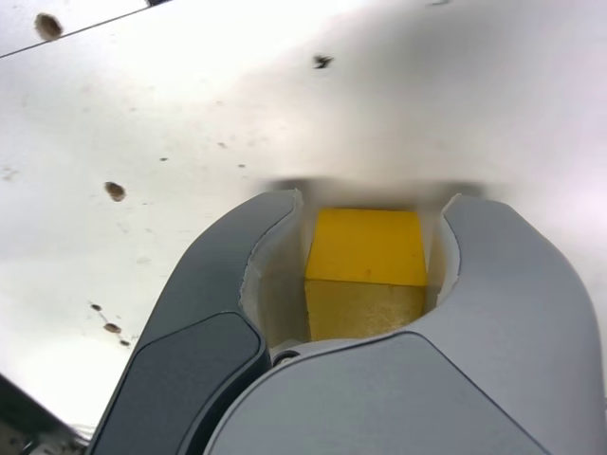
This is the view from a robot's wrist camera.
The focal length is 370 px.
**Question:** At what distance from the camera does the yellow cube at (366, 271) appear? (Unit: centimeters) A rough figure will do. Write numbers in words.
**Answer:** Twelve centimetres.

**Question:** Is it the case that the point at (199, 220) lies farther from the camera than the point at (508, 63)?
**Answer:** Yes.

**Question:** The point at (123, 262) and the point at (402, 348): which is further from the camera?
**Answer:** The point at (123, 262).

